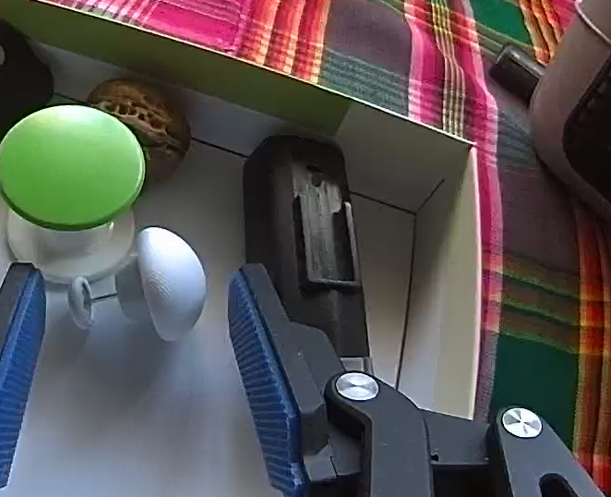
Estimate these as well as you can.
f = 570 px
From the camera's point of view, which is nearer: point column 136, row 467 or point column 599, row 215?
point column 136, row 467

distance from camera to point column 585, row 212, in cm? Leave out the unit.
20.7

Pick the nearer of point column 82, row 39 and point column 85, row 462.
point column 85, row 462

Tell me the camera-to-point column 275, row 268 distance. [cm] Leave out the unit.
13.1

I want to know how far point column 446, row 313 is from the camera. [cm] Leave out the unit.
13.7

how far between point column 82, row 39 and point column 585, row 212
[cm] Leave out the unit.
19.1

